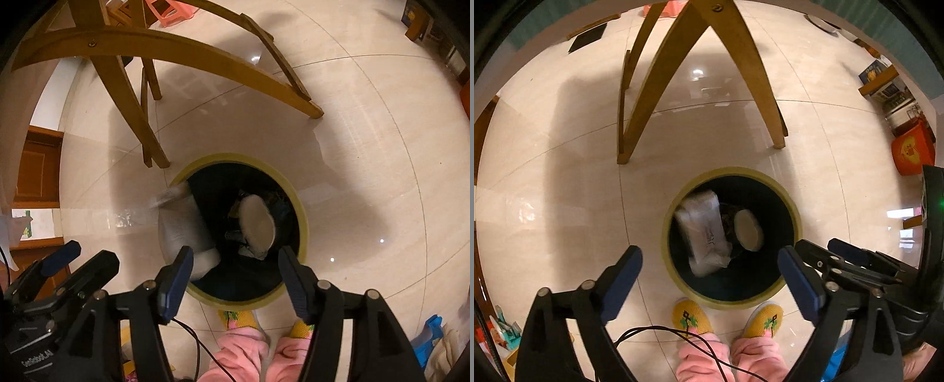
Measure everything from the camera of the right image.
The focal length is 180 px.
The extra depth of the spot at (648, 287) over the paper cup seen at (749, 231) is 8cm.
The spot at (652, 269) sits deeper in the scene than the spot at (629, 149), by 9cm.
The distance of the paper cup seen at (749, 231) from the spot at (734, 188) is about 11cm.
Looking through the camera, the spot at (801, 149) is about 56cm away.
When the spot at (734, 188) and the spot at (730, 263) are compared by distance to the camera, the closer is the spot at (734, 188).
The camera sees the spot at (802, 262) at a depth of 9cm.
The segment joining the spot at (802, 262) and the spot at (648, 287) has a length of 52cm.
